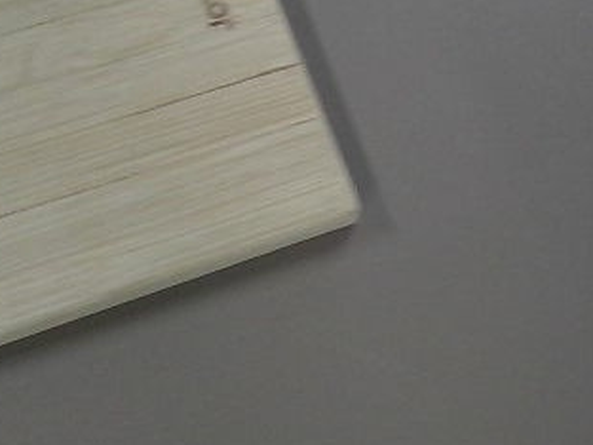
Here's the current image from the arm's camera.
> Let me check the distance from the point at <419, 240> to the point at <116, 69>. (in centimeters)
It comes to 13.3 centimeters.
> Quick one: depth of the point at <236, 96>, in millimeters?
Estimated at 345 millimeters.
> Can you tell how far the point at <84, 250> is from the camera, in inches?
Close to 13.1 inches.
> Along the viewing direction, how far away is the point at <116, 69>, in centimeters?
Around 34.8 centimeters.
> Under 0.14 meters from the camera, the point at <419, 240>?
No.
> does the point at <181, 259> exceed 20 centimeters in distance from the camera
Yes.
